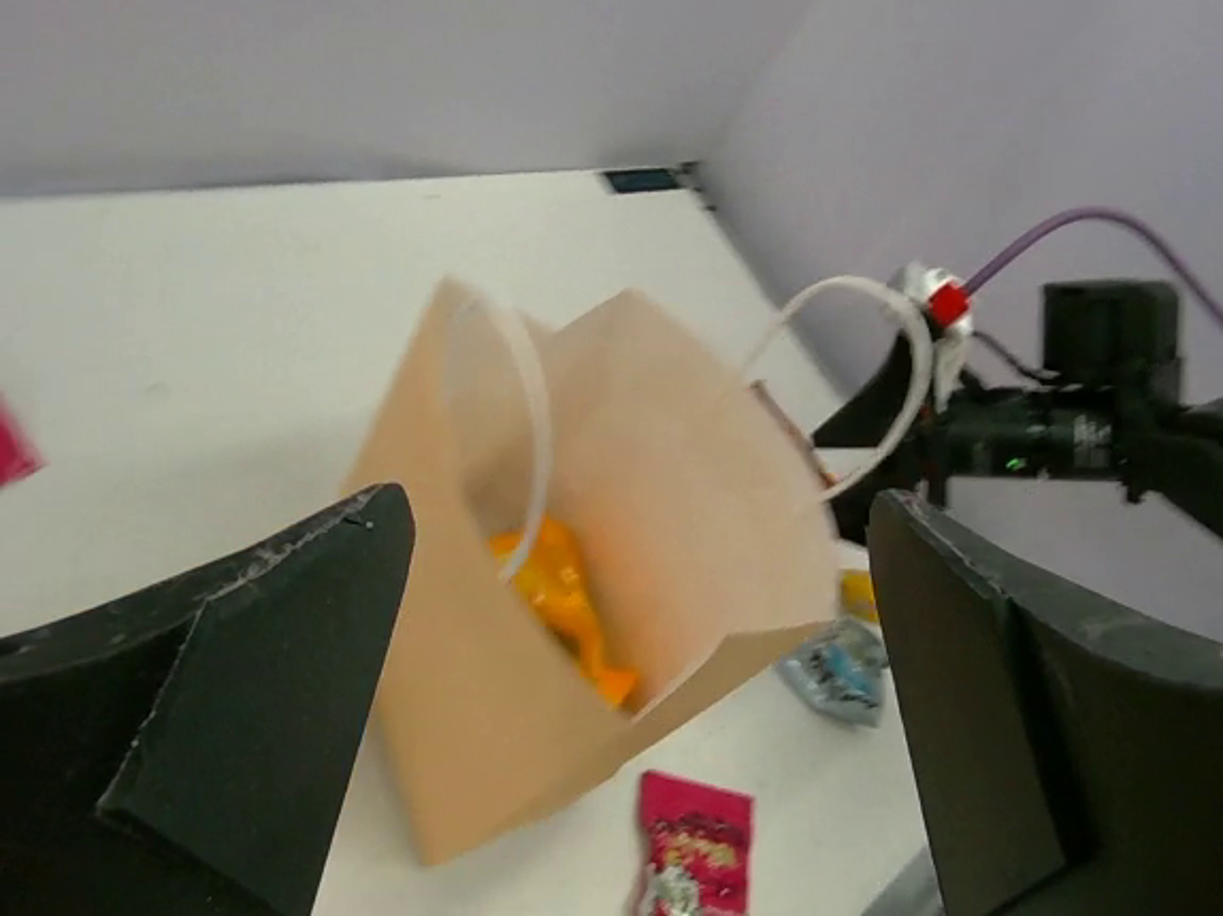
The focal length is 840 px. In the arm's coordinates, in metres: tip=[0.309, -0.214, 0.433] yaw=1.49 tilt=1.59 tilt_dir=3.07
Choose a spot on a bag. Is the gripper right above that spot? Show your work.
Bag: pixel (714, 501)
Where the gripper would land: (283, 900)
Gap right in the image ~ 0.144 m
Gap up in the image ~ 0.172 m
Image right, in the arm's axes = (cos(yaw), sin(yaw)) = (cos(1.49), sin(1.49)) = (0.081, 0.997)
Image up, in the arm's axes = (-sin(yaw), cos(yaw)) = (-0.997, 0.081)
Move = gap right * image right + gap up * image up = 0.144 * (0.081, 0.997) + 0.172 * (-0.997, 0.081) = (-0.160, 0.158) m
Goal = tip + move = (0.309, -0.214) + (-0.160, 0.158) = (0.149, -0.056) m
Distance to move = sqrt((-0.160)**2 + 0.158**2) = 0.225 m
Lined up (within 0.02 m)? 0.225 >= 0.02, so no
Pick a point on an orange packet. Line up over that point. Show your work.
Orange packet: pixel (559, 597)
Where the gripper would land: (283, 900)
Gap right in the image ~ 0.094 m
Gap up in the image ~ 0.145 m
Image right, in the arm's axes = (cos(yaw), sin(yaw)) = (cos(1.49), sin(1.49)) = (0.081, 0.997)
Image up, in the arm's axes = (-sin(yaw), cos(yaw)) = (-0.997, 0.081)
Move = gap right * image right + gap up * image up = 0.094 * (0.081, 0.997) + 0.145 * (-0.997, 0.081) = (-0.137, 0.105) m
Goal = tip + move = (0.309, -0.214) + (-0.137, 0.105) = (0.172, -0.109) m
Distance to move = sqrt((-0.137)**2 + 0.105**2) = 0.173 m
Already lined up (within 0.02 m)? 0.173 >= 0.02, so no
